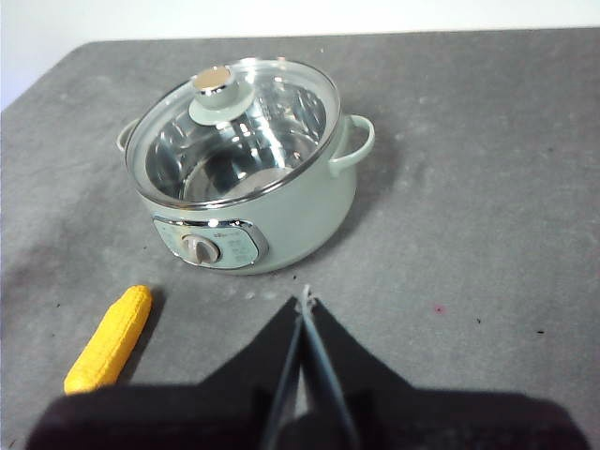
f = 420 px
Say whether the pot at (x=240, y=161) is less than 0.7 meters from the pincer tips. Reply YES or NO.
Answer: YES
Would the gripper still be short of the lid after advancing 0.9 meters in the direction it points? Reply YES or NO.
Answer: NO
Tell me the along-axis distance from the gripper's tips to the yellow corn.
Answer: Close to 0.226 meters.
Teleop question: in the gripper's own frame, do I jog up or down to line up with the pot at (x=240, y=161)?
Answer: For pointing at the pot at (x=240, y=161), the required vertical shift in the gripper's frame is down.
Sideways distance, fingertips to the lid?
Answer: Probably 0.083 meters to the left.
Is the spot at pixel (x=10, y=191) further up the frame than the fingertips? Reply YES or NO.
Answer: YES.
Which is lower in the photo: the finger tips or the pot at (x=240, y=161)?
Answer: The finger tips are lower in the photo.
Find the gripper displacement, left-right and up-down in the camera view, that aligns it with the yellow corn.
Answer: Translate 0.206 meters to the left and 0.211 meters down.
